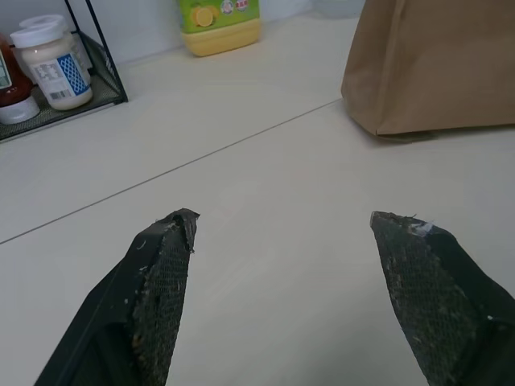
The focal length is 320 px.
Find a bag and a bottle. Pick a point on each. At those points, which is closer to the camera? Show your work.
Bag: at (431, 62), depth ≈ 23.9 cm
Bottle: at (47, 52), depth ≈ 39.4 cm
Compare the depths: 23.9 < 39.4
Closer: bag
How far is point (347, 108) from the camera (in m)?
0.319
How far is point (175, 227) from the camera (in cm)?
8.8
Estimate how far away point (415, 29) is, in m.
0.227
